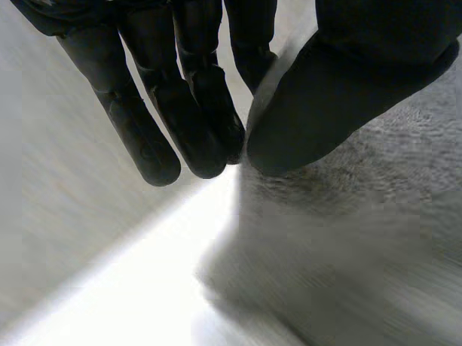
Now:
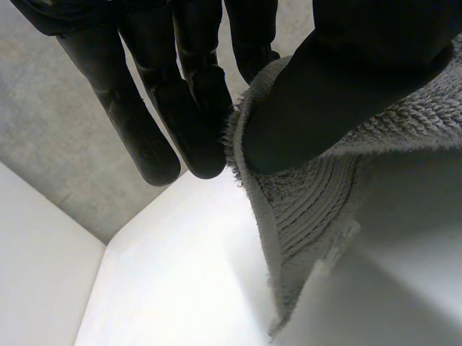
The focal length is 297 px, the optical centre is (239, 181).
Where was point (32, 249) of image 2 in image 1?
out of view
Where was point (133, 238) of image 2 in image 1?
out of view
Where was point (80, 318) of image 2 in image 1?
out of view
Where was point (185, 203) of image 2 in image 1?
out of view
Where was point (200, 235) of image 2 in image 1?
out of view
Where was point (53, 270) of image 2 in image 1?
out of view
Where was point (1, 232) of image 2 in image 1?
out of view
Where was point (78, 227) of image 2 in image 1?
out of view
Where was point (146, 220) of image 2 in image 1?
out of view
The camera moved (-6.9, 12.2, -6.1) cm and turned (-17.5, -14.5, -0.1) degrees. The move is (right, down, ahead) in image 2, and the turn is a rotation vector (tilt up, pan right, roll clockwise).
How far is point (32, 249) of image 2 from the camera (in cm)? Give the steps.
In image 1: out of view, so can't triangulate
Depth by eye ≈ 49.7 cm
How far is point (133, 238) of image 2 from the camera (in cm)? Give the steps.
In image 1: out of view, so can't triangulate
Depth by eye ≈ 59.6 cm
